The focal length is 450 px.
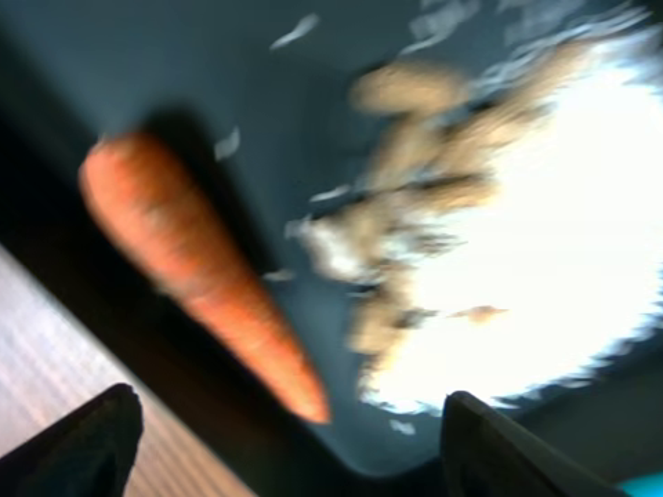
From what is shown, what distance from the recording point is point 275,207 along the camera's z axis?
0.151 meters

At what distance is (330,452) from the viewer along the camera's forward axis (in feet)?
0.629

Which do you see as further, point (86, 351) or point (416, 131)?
point (86, 351)

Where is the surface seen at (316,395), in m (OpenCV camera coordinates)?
(-0.006, 0.058, 0.177)

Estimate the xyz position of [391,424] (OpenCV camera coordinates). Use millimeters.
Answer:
(24, 73, 187)

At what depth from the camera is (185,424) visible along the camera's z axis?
0.135m

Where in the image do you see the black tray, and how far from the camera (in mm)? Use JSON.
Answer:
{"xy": [126, 69], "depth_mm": 136}

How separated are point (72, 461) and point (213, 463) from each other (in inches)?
5.89

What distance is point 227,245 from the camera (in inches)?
5.93

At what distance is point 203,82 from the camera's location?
0.450 feet

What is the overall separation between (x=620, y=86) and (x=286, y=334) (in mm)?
133

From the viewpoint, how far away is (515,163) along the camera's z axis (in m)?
0.144

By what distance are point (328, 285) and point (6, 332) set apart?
0.134 metres

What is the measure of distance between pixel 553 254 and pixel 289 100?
0.101 m

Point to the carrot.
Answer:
[202,297]

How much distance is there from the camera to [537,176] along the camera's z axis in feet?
0.480

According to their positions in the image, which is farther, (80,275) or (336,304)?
(336,304)

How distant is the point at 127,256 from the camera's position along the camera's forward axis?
158 mm
